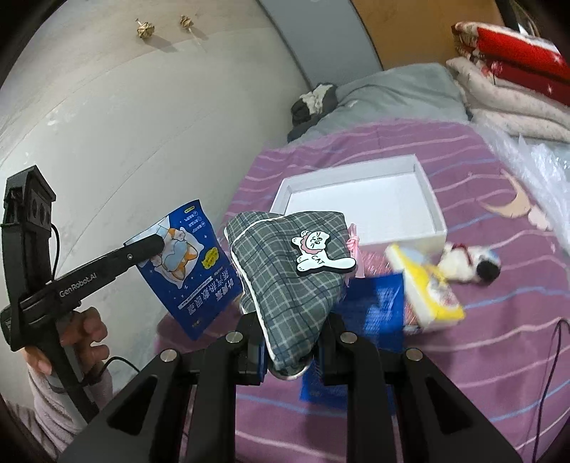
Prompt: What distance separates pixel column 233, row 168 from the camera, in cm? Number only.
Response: 64.9

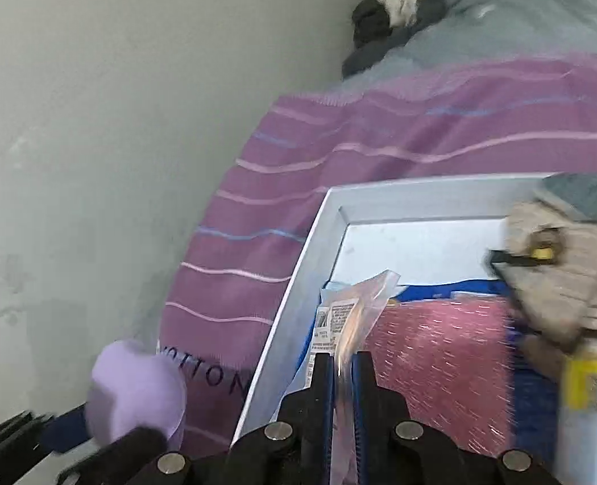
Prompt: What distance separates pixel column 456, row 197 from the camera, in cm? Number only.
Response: 21.4

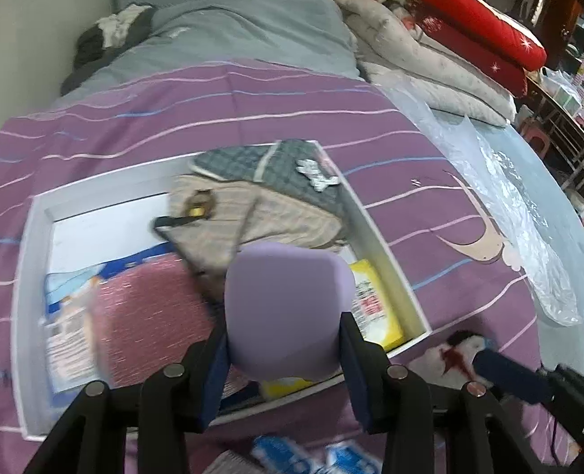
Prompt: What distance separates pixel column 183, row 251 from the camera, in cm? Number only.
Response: 14.5

